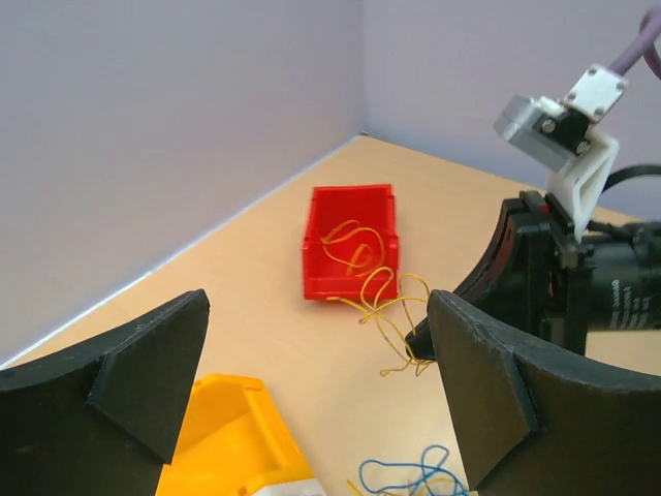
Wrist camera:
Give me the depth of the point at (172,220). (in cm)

Around 63.0 cm

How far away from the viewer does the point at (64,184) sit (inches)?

Around 19.5 in

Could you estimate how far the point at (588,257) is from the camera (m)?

Around 0.195 m

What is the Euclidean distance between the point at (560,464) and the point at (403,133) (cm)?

Around 85.1 cm

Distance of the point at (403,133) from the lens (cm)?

Around 86.0 cm

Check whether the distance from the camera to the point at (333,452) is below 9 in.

No

